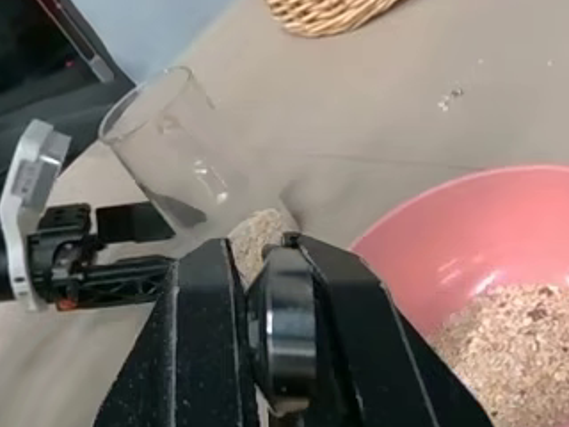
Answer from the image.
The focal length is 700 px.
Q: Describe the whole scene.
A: A black gripper reaches in from the bottom of the view over a greyish surface, with another black and white mechanical device at the left. A clear glass is near the left, and a pink bowl holding tan grainy material is on the right. Part of a woven basket shows at the top edge.
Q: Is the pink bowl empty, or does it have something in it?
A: It has a tan, flaky, grainy material in it.
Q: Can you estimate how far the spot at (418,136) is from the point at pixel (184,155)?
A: Around 5.8 in.
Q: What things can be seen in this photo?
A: There is a clear glass, a pink bowl, some tan grainy material, part of a woven basket, and black gripper parts on a greyish surface.
